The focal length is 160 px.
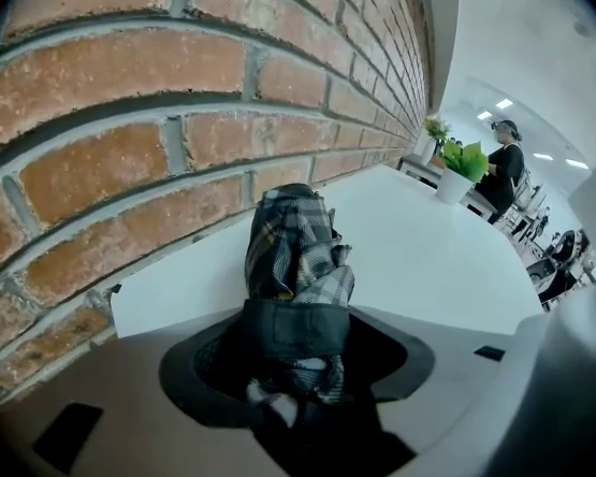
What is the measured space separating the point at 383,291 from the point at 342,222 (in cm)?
11.5

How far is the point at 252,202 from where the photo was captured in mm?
199

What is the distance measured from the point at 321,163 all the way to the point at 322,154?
0.019 meters

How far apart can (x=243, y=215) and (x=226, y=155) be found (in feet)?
0.260

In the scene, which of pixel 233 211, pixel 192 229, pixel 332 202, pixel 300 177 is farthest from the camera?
pixel 332 202

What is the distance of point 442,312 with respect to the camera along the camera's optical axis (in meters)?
0.140

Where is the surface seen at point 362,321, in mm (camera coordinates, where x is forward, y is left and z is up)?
(87, -38, -49)

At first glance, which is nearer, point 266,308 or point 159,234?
point 266,308

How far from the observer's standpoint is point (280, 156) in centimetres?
19.1

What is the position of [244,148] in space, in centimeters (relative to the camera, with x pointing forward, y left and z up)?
(14.8, 5.5, 9.1)

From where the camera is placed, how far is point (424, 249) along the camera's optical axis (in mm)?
219

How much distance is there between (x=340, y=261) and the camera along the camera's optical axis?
112 millimetres

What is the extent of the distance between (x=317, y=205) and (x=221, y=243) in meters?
0.110

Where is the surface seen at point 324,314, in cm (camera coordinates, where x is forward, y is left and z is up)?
(8.6, -1.5, -4.2)

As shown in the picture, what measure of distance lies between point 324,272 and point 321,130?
0.221 meters

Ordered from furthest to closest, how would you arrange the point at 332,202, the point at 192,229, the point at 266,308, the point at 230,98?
the point at 332,202
the point at 192,229
the point at 230,98
the point at 266,308

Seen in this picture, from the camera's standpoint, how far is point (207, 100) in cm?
9.4

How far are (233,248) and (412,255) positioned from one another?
0.237 meters

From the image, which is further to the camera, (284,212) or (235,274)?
(235,274)

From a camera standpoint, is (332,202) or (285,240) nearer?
(285,240)

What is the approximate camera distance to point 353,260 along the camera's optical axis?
0.184 metres

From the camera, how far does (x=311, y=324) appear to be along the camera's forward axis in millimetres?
82

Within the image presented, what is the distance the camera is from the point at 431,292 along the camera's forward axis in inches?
6.29
